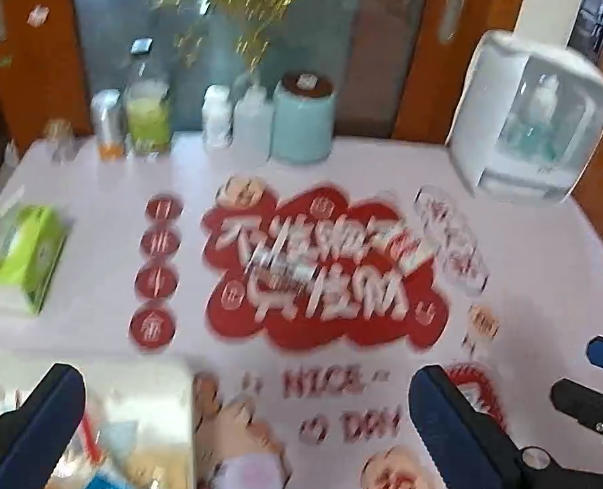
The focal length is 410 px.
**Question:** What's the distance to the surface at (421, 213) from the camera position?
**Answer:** 25.8 inches

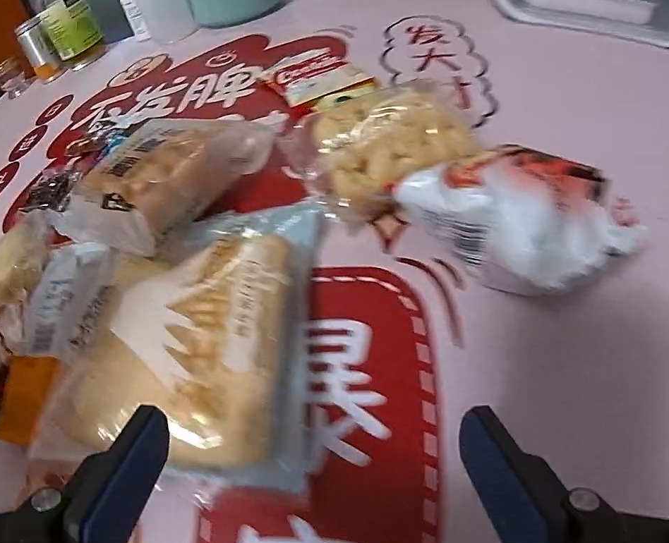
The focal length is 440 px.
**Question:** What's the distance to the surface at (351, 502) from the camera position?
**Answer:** 5.7 inches

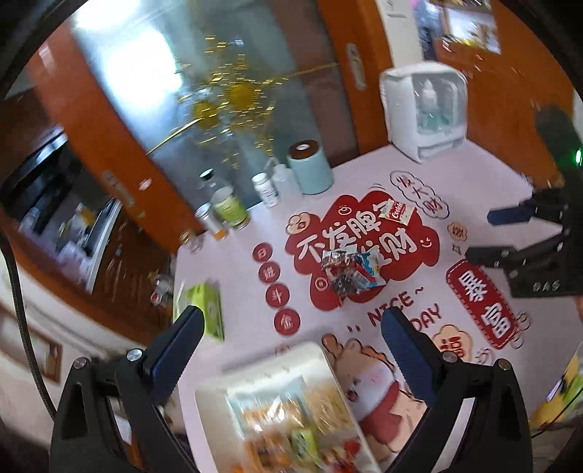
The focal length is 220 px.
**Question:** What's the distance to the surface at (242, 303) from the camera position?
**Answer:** 19.4 inches

